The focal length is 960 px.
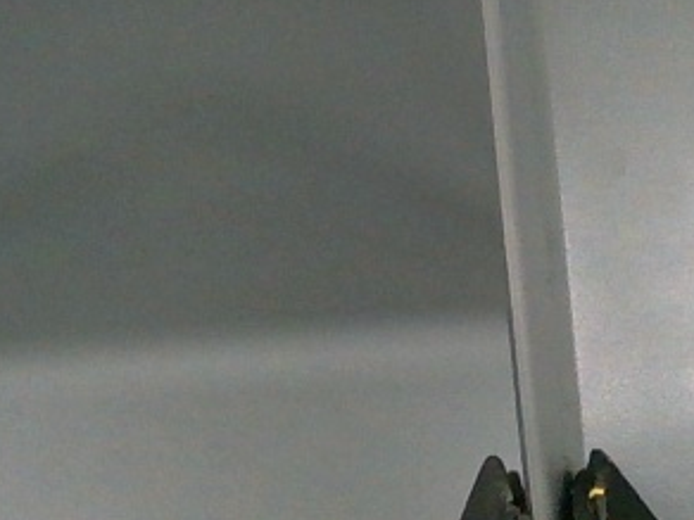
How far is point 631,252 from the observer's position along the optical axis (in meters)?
0.110

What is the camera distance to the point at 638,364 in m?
0.106

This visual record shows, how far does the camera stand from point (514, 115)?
112mm

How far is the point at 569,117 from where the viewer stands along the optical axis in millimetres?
115

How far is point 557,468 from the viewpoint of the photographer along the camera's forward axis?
8.7 centimetres
